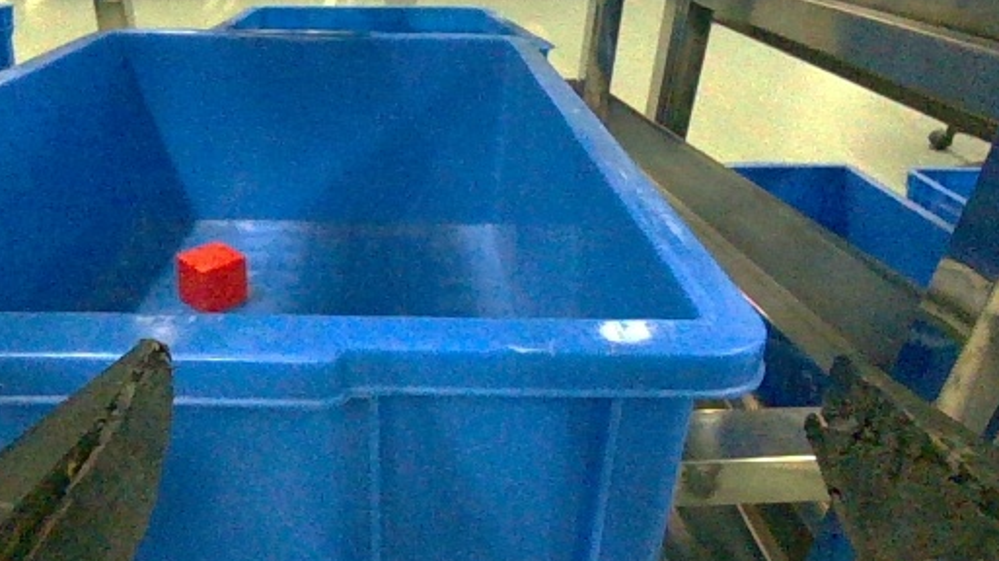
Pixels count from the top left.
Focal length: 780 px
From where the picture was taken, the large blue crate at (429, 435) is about 22cm away.
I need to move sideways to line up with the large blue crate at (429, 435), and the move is 1cm to the left.
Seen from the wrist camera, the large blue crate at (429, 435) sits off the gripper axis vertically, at 10cm down.
